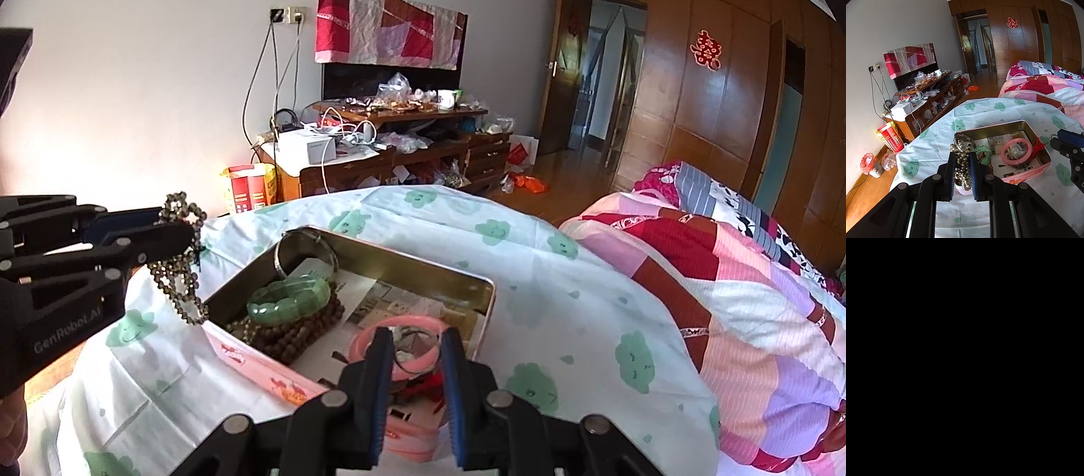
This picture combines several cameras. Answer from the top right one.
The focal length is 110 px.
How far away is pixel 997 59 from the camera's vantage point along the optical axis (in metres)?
2.656

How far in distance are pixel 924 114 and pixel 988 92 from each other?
56.18 inches

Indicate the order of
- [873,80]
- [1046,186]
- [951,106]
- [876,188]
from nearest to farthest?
[1046,186] → [876,188] → [873,80] → [951,106]

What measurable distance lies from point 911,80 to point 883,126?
2.356 ft

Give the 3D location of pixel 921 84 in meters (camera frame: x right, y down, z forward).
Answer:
(-0.529, -0.424, 1.264)

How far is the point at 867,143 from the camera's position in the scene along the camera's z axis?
0.941 m

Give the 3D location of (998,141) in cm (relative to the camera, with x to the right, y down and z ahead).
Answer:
(9.1, 6.1, 29.4)

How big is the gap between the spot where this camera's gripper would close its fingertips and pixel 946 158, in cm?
16.4

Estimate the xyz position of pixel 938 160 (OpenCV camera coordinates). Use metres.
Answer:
(-0.067, 0.106, 0.268)

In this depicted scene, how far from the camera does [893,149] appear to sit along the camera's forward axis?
1.072 meters

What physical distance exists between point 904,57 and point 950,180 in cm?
155.0

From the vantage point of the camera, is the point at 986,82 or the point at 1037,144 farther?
the point at 986,82

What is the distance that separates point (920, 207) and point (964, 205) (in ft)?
0.567

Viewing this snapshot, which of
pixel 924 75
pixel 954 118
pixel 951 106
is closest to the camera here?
pixel 954 118

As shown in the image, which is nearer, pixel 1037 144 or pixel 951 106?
pixel 1037 144

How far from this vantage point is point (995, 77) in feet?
10.337

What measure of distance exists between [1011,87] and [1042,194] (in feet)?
2.856

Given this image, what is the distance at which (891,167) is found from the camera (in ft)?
3.006

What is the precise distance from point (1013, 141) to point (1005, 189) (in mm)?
223

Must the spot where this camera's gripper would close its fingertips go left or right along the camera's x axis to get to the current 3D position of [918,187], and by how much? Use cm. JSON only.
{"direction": "left", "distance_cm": 2.9}

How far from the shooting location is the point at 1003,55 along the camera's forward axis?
2501mm

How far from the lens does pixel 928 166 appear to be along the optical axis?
0.252 metres

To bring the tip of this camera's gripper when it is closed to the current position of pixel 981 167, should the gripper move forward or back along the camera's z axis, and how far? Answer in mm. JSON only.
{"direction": "back", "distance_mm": 37}

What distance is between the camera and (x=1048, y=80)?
64.0cm

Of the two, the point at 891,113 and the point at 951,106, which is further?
the point at 951,106

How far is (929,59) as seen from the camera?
5.114 feet

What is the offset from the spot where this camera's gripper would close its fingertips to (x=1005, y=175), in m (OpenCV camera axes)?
(0.092, 0.076, 0.081)
